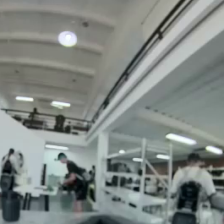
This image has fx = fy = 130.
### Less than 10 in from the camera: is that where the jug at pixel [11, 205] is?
No.

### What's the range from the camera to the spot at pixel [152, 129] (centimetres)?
416.4 cm.

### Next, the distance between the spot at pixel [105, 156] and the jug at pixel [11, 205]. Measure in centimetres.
286.4 cm.

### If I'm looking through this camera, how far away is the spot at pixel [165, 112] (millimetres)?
3018 mm.

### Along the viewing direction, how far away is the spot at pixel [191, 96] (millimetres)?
2451 mm.

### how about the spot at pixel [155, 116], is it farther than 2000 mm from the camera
Yes.

